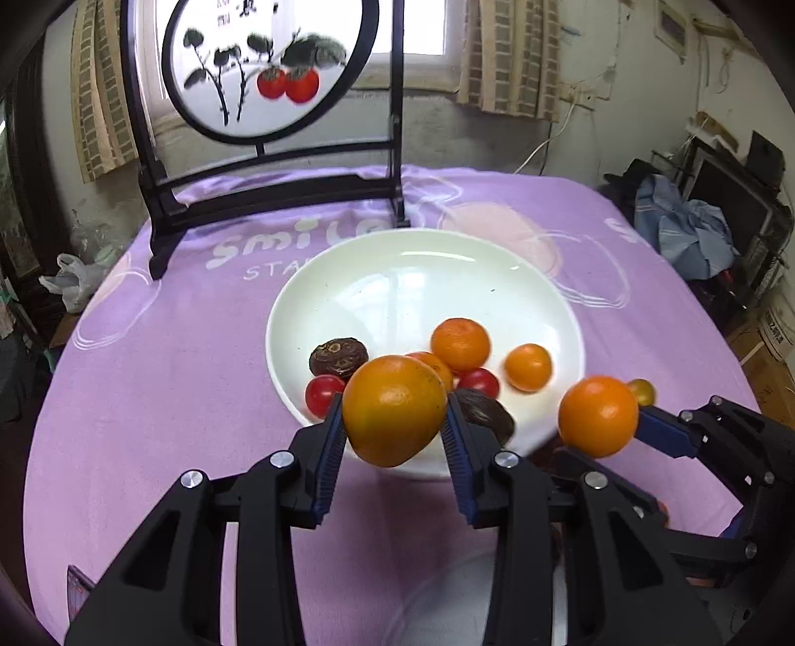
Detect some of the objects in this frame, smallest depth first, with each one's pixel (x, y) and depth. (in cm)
- dark brown dried date: [478, 408]; 16.4 cm
- red cherry tomato: [320, 391]; 18.1 cm
- red cherry tomato: [481, 379]; 19.2 cm
- dark brown dried date: [340, 358]; 20.8 cm
- red cherry tomato: [272, 82]; 23.9 cm
- red cherry tomato: [302, 85]; 24.1 cm
- white plate: [388, 291]; 29.1 cm

